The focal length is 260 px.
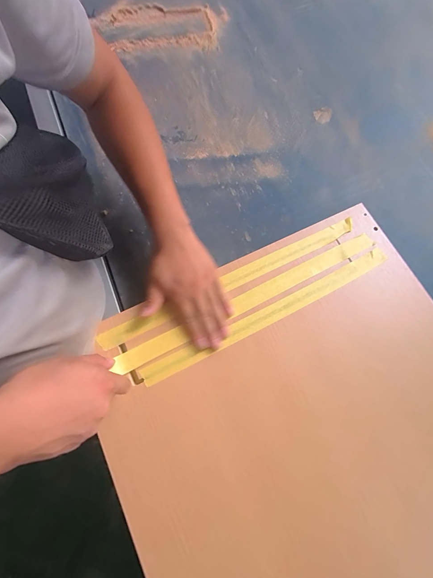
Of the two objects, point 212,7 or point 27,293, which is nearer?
point 27,293

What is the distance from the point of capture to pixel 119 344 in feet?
1.28

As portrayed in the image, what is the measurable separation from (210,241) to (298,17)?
68.0 cm

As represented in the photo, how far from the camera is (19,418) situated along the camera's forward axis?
0.22 meters

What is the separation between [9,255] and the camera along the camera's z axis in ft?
0.76

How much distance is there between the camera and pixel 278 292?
0.42 metres

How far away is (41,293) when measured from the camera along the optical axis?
0.26 metres

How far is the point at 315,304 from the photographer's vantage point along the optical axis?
0.41 metres

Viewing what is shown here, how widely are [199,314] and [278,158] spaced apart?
0.37 meters

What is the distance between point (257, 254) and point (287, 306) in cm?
10.1

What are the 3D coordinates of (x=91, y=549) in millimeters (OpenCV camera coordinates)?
(-593, 1243, 1272)

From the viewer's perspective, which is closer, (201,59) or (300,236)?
(300,236)

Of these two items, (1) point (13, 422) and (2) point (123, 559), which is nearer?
(1) point (13, 422)

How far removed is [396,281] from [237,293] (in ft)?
0.89

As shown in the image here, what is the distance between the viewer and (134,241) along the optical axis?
47.2cm

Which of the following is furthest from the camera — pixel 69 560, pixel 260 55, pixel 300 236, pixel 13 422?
pixel 69 560

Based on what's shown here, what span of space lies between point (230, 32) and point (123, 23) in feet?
0.88

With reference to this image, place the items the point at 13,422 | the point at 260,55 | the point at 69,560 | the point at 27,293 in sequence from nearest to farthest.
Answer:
1. the point at 13,422
2. the point at 27,293
3. the point at 260,55
4. the point at 69,560

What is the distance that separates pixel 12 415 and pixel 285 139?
1.986ft

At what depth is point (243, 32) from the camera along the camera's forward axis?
2.019ft

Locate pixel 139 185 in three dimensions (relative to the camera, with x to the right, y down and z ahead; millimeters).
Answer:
(-116, -156, 387)

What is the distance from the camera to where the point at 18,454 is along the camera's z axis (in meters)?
0.21

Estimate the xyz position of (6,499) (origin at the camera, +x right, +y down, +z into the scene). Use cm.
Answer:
(-102.9, 103.2, 131.8)
